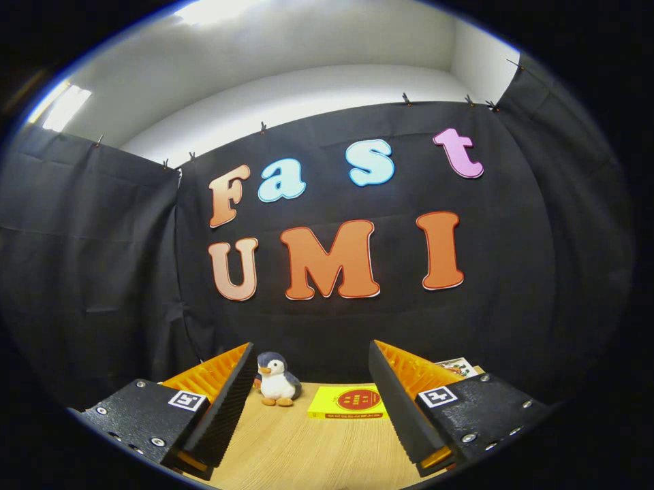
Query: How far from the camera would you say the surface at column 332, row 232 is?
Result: About 0.796 meters
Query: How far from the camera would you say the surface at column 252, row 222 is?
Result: About 0.925 meters
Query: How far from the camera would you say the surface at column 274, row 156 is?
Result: About 0.934 meters
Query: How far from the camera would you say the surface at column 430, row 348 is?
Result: About 0.637 meters
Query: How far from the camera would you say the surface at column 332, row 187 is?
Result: About 0.818 meters
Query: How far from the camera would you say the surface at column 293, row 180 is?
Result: About 0.881 meters
